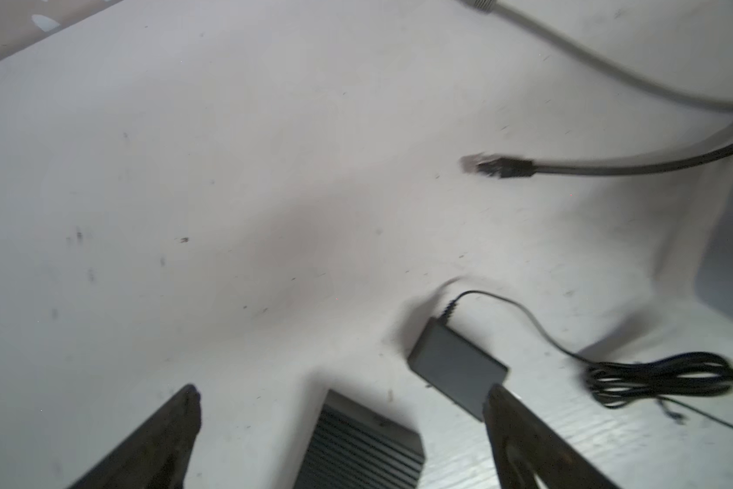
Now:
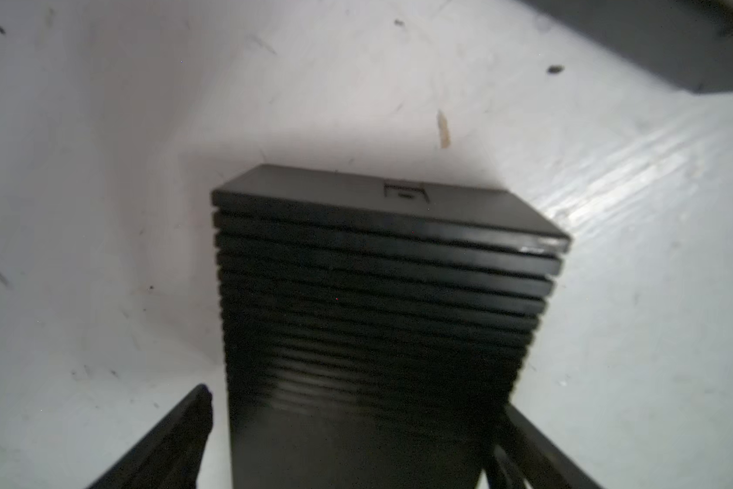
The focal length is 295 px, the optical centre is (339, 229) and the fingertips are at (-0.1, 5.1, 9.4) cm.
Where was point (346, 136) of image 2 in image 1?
[356, 385]
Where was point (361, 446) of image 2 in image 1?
out of view
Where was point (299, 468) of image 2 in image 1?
out of view
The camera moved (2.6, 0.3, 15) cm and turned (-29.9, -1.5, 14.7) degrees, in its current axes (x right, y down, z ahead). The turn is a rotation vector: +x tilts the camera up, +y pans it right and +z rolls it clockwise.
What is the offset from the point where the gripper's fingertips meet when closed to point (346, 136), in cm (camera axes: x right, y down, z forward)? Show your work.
Match in image 1: (356, 385)
Lens distortion: small, but non-square pixels can throw off triangulation
Depth ≈ 7.6 cm
Right of the camera ≈ 0.2 cm
Down from the camera ≈ -2.2 cm
Offset = (right, down, depth) − fingertips = (0.2, -2.2, 7.6) − (-0.1, 5.1, 9.4) = (0.3, -7.3, -1.8) cm
Is that point where the fingertips would close? no
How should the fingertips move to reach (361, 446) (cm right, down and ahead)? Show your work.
Match in image 1: out of view, so can't triangulate
Depth ≈ 7.4 cm
Right of the camera ≈ 0.5 cm
Down from the camera ≈ 5.1 cm
Offset = (right, down, depth) − fingertips = (0.5, 5.1, 7.4) − (-0.1, 5.1, 9.4) = (0.6, 0.0, -2.0) cm
Is that point where the fingertips would close? yes
